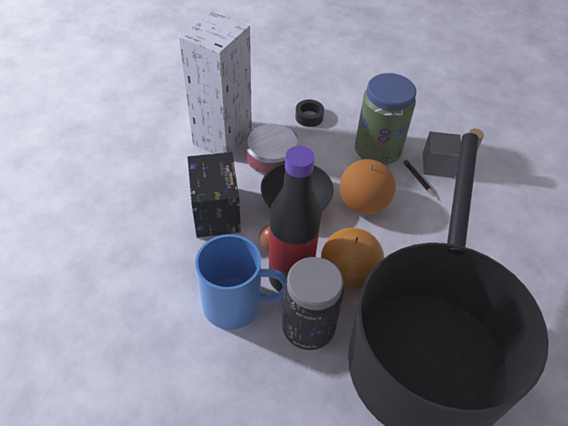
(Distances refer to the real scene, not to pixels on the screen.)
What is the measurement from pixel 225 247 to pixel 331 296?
0.16 m

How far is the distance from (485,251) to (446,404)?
24.0cm

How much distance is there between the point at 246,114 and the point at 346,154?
0.17 m

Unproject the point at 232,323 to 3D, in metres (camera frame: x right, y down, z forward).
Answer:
(-0.064, 0.136, 0.700)

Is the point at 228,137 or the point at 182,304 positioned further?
the point at 228,137

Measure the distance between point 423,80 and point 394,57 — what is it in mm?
82

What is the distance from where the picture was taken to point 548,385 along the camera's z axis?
68.1 cm

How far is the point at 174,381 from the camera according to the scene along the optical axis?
66.9 centimetres

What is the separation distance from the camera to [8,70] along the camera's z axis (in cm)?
101.5

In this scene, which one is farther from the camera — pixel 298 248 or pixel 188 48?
pixel 188 48

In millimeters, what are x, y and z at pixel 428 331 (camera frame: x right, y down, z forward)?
(183, 150, 716)

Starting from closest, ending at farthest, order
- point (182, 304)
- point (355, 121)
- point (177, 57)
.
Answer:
1. point (182, 304)
2. point (355, 121)
3. point (177, 57)

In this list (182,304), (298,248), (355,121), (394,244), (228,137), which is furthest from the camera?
(355,121)

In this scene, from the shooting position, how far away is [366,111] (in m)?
0.83

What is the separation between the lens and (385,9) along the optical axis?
3.860 ft

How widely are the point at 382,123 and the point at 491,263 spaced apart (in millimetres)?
272

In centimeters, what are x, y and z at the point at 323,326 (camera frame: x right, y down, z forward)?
(4.5, 13.0, 64.8)

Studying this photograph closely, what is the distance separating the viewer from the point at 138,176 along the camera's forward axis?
0.87 meters

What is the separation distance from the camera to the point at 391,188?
0.79m

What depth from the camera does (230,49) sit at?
75.7 centimetres

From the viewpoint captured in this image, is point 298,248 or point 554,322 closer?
point 298,248

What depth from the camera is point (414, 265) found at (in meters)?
0.69

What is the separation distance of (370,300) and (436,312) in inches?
3.86
